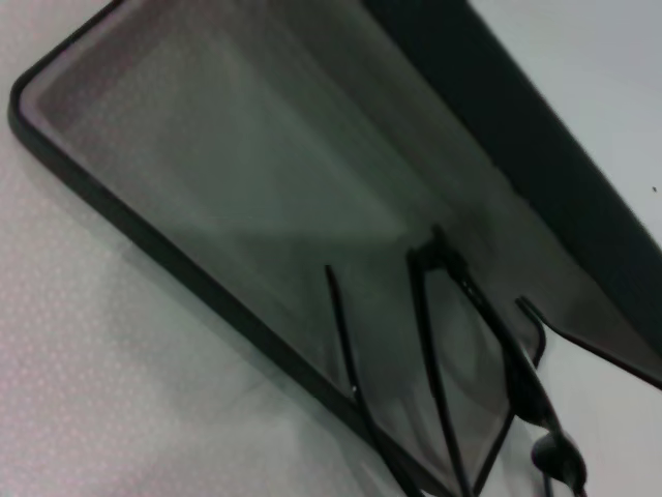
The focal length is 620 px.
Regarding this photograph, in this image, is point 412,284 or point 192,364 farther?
point 412,284

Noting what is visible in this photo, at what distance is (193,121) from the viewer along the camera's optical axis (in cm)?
16.9

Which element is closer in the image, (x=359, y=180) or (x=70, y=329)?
(x=70, y=329)

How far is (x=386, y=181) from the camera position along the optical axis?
19.8 cm

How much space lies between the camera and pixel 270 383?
0.173 m

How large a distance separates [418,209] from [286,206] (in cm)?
4.7

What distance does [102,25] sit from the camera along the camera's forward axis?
0.523ft

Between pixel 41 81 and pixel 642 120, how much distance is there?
247mm

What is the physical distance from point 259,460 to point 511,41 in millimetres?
181

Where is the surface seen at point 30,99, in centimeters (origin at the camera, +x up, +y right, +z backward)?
(3.5, -7.2, -14.7)

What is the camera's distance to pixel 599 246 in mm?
136

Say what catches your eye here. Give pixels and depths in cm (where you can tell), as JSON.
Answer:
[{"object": "case tray", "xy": [156, 250], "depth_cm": 15.9}, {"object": "black glasses", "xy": [503, 333]}]

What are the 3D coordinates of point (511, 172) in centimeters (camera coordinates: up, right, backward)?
(1.6, 3.5, -12.8)

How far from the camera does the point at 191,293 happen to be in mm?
164

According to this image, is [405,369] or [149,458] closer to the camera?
[149,458]

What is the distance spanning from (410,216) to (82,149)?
99 mm

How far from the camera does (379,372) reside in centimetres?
18.8

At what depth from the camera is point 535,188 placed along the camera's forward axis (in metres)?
0.130
